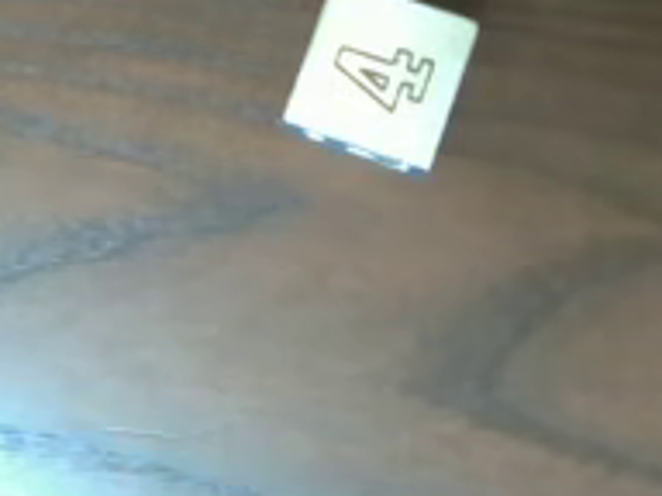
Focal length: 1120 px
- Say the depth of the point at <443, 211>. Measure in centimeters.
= 24.3
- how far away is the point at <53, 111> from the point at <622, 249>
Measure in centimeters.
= 12.6
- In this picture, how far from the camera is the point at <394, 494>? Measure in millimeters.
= 244
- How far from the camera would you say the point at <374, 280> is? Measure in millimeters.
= 243
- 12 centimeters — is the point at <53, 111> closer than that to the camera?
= No.
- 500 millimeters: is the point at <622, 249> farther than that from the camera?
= No.
